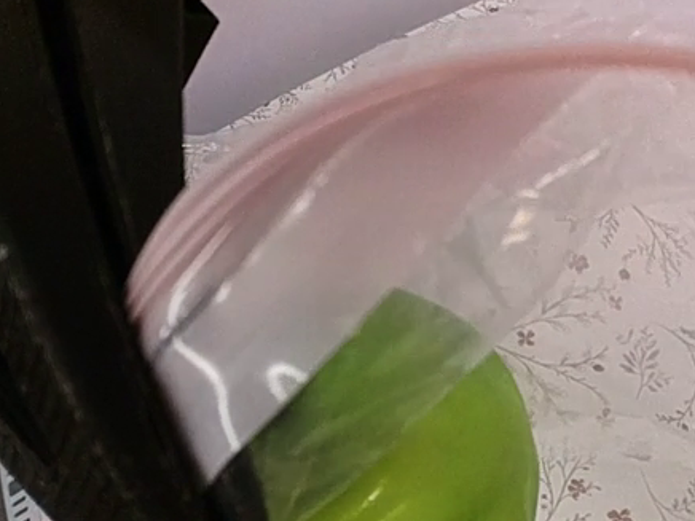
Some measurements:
Can you tell me which is farther away, the spot at (x=341, y=459) or the spot at (x=534, y=343)?
=> the spot at (x=534, y=343)
Ranking the spot at (x=581, y=432) and the spot at (x=332, y=64) by distance from the camera, which comes out farther?
=> the spot at (x=332, y=64)
From this vantage point, how far off is the spot at (x=633, y=499)? Answer in mm.
=> 287 mm
Depth reading at the spot at (x=646, y=357)? Answer in mm.
=> 340 mm
